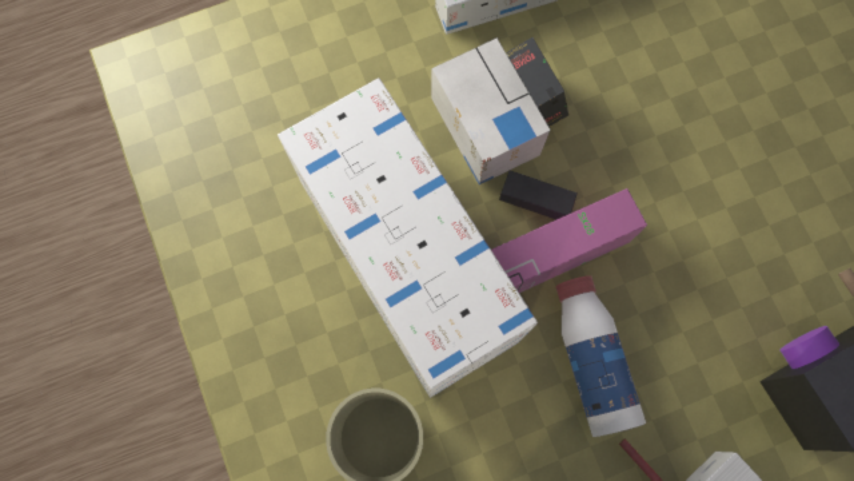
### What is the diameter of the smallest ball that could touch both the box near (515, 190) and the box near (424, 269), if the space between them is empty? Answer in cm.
about 5.2 cm

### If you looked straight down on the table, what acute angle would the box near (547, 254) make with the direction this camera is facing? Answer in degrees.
about 65°

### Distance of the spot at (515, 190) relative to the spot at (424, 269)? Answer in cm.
about 15.1 cm

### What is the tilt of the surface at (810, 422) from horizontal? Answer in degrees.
about 90°

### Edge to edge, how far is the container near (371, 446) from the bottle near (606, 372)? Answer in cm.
about 12.7 cm

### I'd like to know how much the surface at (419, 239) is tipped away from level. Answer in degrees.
about 0°

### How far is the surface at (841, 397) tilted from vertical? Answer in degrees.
about 90°

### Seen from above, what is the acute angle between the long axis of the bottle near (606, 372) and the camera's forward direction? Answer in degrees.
about 15°

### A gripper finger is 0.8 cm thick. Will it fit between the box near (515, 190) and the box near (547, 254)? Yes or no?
no

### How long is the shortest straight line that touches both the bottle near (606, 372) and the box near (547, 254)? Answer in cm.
about 1.0 cm

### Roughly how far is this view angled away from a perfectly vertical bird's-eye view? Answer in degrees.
about 14°

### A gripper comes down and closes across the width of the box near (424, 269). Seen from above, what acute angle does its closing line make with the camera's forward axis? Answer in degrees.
about 59°

